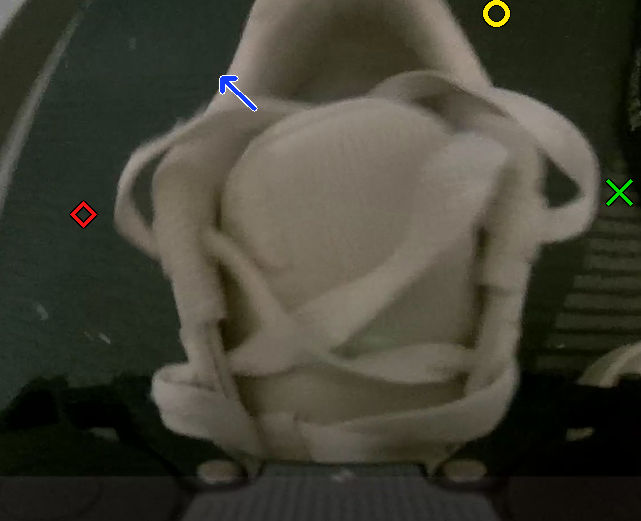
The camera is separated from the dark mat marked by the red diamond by 21.3 centimeters.
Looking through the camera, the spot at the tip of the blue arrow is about 22.8 centimeters away.
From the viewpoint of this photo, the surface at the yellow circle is 22.5 centimeters away.
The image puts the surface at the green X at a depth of 17.6 centimeters.
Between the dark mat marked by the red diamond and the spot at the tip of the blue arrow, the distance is 11.4 centimeters.
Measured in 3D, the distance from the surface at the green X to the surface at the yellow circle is 14.5 centimeters.
